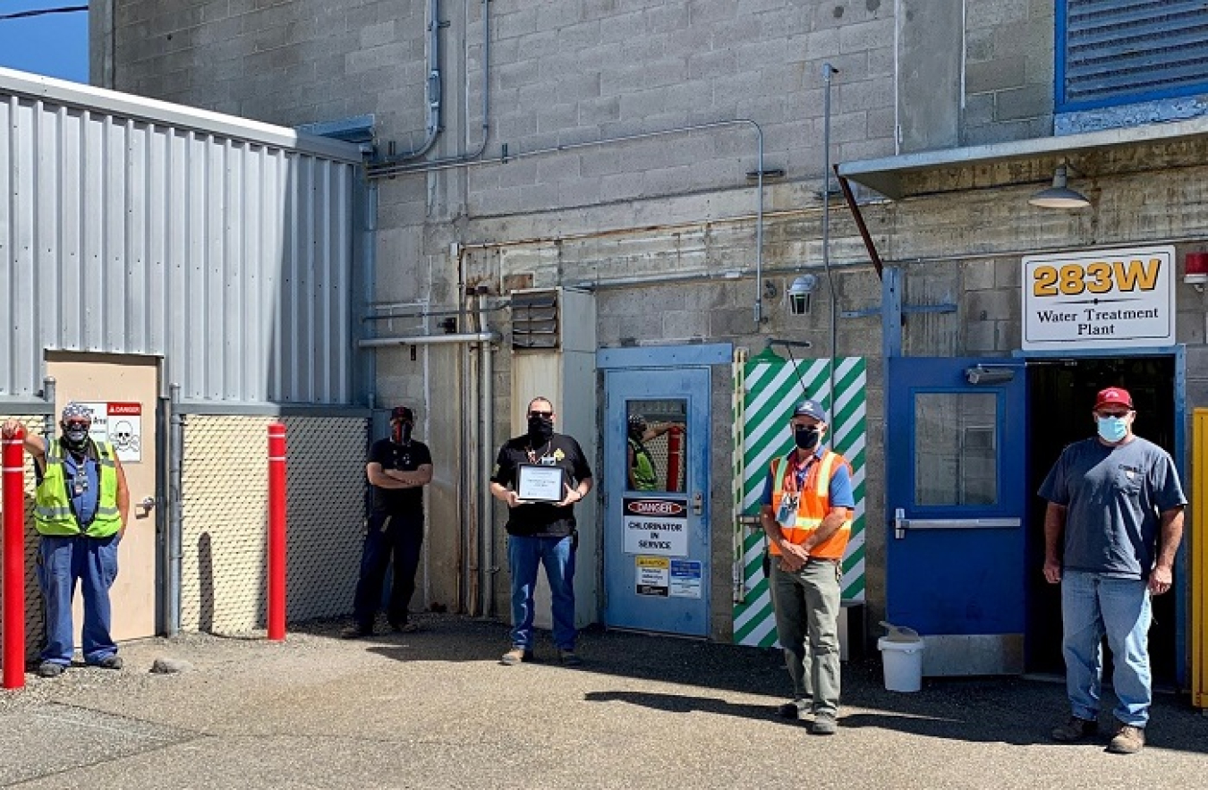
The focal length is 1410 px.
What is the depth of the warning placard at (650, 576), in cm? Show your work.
Opposite edges: (651, 555), (651, 596)
True size ≈ 32.8 cm
Size in the image = 596 - 555 = 41 px
Depth = focal length × true size / size in the image = 1410 × 32.8 / 41 = 1128.0 cm
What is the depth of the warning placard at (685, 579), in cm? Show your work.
Opposite edges: (685, 559), (685, 598)
True size ≈ 30.8 cm
Size in the image = 598 - 559 = 39 px
Depth = focal length × true size / size in the image = 1410 × 30.8 / 39 = 1113.5 cm
